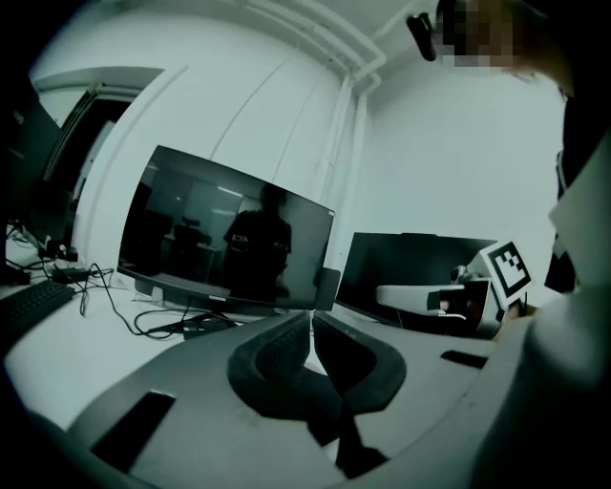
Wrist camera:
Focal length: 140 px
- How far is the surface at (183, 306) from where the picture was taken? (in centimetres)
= 36.4
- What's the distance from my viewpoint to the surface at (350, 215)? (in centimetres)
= 78.6
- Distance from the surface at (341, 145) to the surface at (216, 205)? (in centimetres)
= 89.0
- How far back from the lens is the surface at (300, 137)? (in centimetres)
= 71.2
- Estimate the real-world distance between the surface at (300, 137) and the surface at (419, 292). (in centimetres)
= 89.5
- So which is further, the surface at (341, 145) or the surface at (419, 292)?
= surface at (341, 145)
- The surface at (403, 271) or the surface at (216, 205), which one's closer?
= surface at (216, 205)
